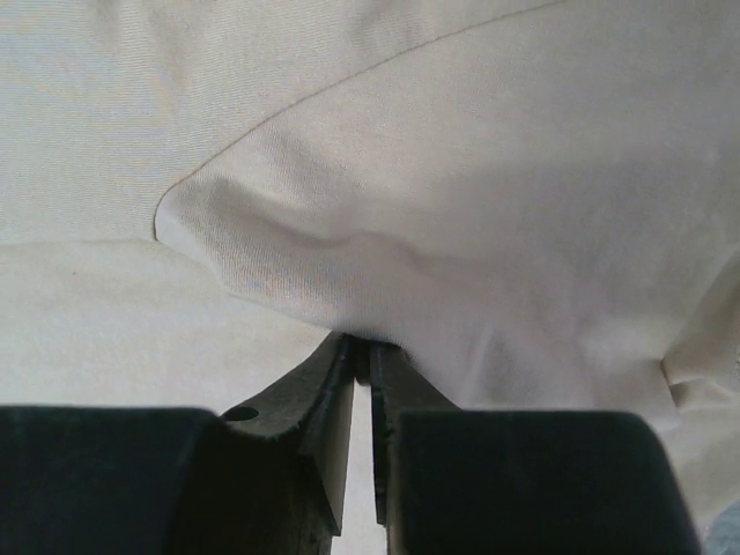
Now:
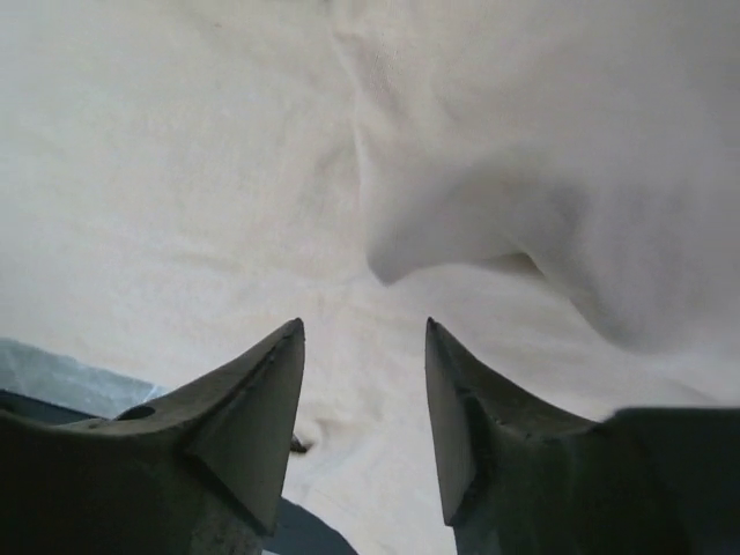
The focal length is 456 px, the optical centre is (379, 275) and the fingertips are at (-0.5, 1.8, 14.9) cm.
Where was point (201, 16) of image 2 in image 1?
[61, 269]
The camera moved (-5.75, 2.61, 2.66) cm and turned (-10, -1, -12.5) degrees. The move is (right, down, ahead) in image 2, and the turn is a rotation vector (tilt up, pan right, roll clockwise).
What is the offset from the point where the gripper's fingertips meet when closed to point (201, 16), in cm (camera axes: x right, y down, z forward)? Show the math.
Same point in image 1: (61, 269)
Lens distortion: small
Corrected for the turn = (61, 269) rotated by (10, 1, 12.5) degrees = (81, 120)
Parallax in x = 81 − 201 = -120 px
Pixels from centre = 81 − 379 = -298 px
Depth = (focal length × move right − pixels from centre × move ahead) / parallax = (456 × (-5.75) − (-298) × 2.66) / (-120) = (-2622 − (-792.68)) / (-120) = -1829.32 / (-120) = 15.2 cm
Right of the camera = (x − centre x) × depth / focal length = (201 − 379) × 15.2 / 456 = -5.9 cm
Down from the camera = (y − centre y) × depth / focal length = (16 − 275) × 15.2 / 456 = -8.6 cm
Offset = (right, down, depth) − fingertips = (-5.9, -8.6, 15.2) − (-0.5, 1.8, 14.9) = (-5.4, -10.4, 0.3) cm
Would the fingertips close on that exact spot? no
